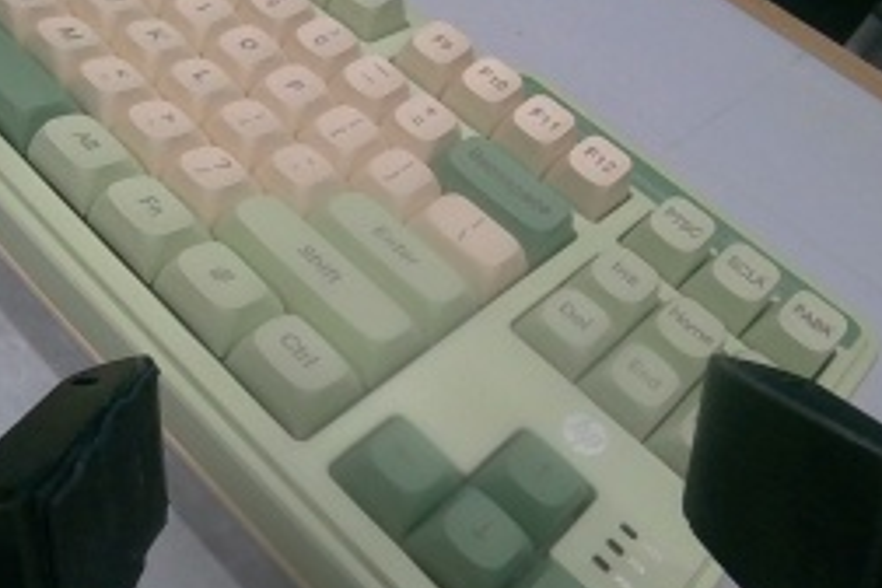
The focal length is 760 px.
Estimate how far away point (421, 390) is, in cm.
15.7
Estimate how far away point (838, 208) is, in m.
0.29
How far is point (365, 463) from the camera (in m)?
0.14
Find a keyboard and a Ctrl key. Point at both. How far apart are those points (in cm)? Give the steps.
Keyboard: pixel (309, 208), depth ≈ 17.4 cm
Ctrl key: pixel (288, 365), depth ≈ 14.6 cm
Gap in the image plane ≈ 3.7 cm
Depth gap = 17.4 − 14.6 = 2.8 cm
Straight-line distance = √(gap in the image plane² + depth gap²) = √(3.7² + 2.8²) = 4.6 cm
